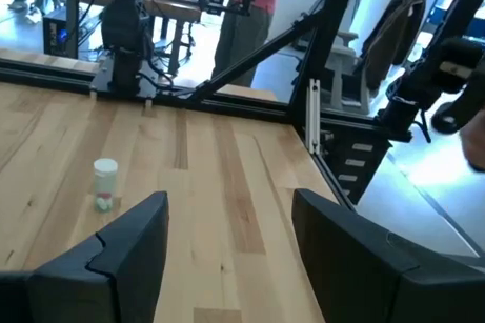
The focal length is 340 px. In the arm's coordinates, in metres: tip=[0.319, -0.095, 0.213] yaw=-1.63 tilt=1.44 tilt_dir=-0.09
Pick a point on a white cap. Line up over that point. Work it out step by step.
White cap: at (105, 165)
Going straight down, the gripper lands: below the picture
Error right in the picture ~ -0.086 m
Error up in the picture ~ 0.242 m
Picture right, in the arm's axes = (cos(yaw), sin(yaw)) = (cos(-1.63), sin(-1.63)) = (-0.059, -0.998)
Picture up, in the arm's axes = (-sin(yaw), cos(yaw)) = (0.998, -0.059)
Move = error right * picture right + error up * picture up = -0.086 * (-0.059, -0.998) + 0.242 * (0.998, -0.059) = (0.247, 0.072) m
Goal = tip + move = (0.319, -0.095) + (0.247, 0.072) = (0.566, -0.023) m
Length of the move = sqrt(0.247**2 + 0.072**2) = 0.257 m
Lined up before moving (within 0.02 m)? 0.257 >= 0.02, so no
